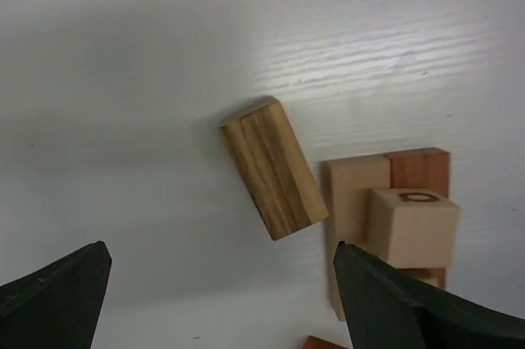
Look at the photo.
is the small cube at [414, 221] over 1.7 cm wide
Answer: Yes
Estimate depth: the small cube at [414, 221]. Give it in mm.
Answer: Maybe 174 mm.
